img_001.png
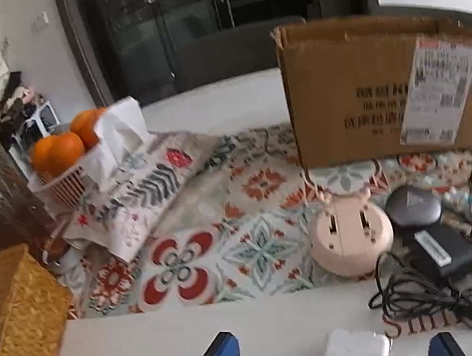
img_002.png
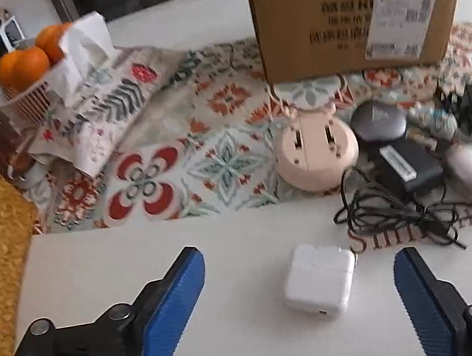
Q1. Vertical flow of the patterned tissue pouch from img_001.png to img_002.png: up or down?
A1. Up.

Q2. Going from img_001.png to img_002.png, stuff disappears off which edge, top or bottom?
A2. Top.

